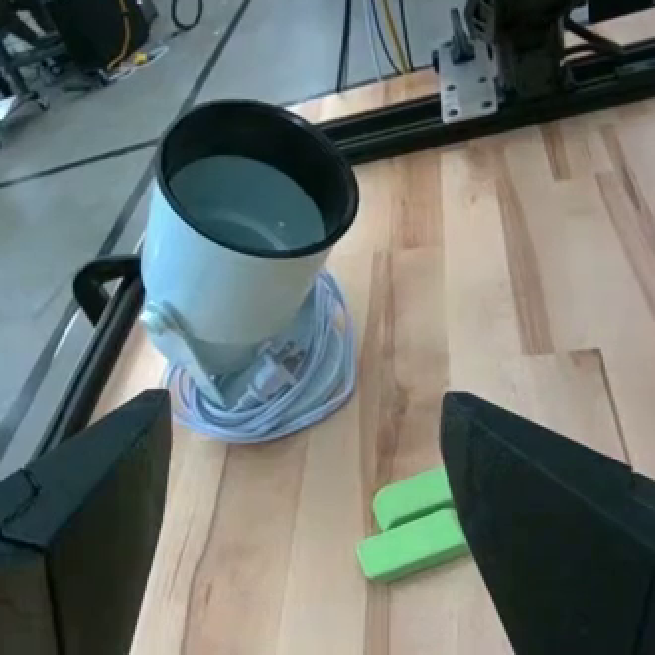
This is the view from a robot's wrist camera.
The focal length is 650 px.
Prompt: Tell me whether the jaws would still fall short of the light-green eraser block near (425,542) once pushed 100 millimetres along their axis.
Response: Yep.

Prompt: In gripper terms, how much left/right and up/down until the tool tip points at the light-green eraser block near (425,542)?
Response: Move 79 millimetres to the right and 168 millimetres down.

